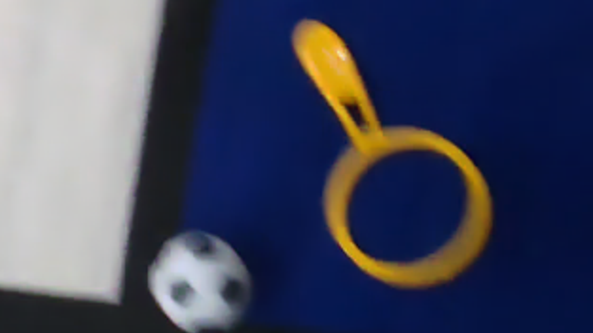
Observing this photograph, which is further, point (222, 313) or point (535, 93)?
point (535, 93)

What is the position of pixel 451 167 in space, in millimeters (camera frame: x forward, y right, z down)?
(339, 61, 0)

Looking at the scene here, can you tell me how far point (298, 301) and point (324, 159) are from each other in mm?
58

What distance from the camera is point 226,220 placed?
33.7 centimetres

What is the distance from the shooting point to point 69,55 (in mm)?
327

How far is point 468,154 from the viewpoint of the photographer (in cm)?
34.0

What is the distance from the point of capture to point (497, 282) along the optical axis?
13.60 inches

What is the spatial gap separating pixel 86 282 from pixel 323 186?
10.1 cm

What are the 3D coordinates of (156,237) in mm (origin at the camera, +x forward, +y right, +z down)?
(336, -56, 28)

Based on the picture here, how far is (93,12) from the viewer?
1.070 feet

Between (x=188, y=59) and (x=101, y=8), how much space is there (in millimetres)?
39

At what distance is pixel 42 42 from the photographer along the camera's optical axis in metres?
0.326

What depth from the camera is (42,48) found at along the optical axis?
12.85 inches

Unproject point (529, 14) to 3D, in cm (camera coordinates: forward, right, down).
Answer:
(33.6, 9.0, -5.9)

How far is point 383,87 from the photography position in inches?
13.21

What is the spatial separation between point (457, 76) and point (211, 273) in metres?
0.122

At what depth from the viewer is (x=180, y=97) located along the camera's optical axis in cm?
33.1

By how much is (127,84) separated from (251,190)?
2.50 inches

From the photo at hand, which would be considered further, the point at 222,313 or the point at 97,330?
the point at 97,330

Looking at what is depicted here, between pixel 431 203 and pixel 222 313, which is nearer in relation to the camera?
pixel 222 313

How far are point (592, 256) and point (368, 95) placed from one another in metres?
0.110
